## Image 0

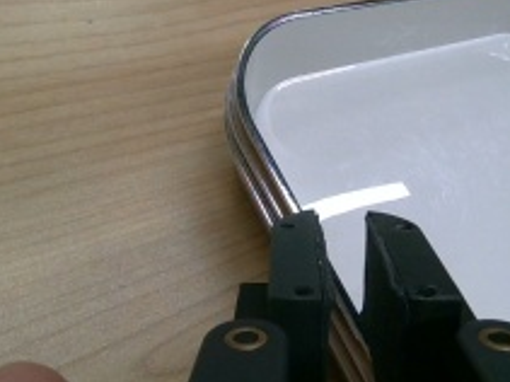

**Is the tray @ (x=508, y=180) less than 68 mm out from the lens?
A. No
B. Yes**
A

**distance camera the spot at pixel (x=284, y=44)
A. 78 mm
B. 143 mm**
B

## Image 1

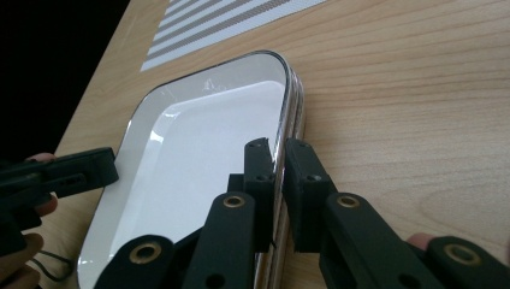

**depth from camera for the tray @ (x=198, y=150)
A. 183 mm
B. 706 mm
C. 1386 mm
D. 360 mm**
A

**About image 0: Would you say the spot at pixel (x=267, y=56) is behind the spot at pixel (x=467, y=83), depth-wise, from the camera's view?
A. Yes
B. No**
B

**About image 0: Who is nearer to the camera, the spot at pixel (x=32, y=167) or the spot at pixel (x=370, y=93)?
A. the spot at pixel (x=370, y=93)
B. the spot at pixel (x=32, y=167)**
B

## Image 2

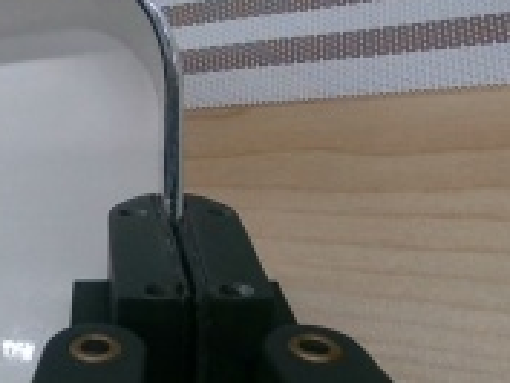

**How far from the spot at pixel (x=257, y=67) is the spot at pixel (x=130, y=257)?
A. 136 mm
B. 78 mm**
A

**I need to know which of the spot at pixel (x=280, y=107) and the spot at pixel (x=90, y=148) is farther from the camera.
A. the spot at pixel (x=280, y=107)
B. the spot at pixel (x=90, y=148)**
A

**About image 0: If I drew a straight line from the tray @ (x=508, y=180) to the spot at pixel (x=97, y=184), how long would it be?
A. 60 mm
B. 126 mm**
B

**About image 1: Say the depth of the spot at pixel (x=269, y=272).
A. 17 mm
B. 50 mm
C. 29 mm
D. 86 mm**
D

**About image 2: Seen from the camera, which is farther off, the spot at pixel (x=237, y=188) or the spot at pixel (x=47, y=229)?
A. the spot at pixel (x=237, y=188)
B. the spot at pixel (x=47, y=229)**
A

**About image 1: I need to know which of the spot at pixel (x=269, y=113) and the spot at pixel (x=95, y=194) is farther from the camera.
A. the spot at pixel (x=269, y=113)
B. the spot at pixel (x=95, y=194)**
B

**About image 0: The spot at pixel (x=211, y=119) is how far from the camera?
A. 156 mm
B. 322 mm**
A

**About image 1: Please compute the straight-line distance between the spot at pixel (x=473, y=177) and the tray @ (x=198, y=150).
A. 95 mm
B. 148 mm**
B

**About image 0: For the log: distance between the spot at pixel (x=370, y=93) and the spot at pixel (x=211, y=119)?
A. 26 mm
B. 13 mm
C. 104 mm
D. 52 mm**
D

